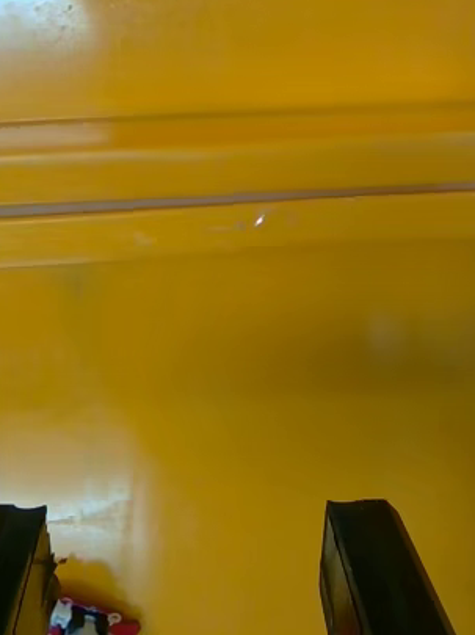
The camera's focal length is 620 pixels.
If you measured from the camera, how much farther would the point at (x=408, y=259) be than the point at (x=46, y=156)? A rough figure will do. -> About 9 cm
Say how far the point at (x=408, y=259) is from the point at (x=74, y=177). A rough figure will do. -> About 14 cm
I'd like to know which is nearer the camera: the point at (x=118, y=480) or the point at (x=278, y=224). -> The point at (x=278, y=224)
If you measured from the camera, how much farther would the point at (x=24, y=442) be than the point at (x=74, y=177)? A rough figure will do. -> About 10 cm
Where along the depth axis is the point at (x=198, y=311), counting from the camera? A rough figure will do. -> About 25 cm
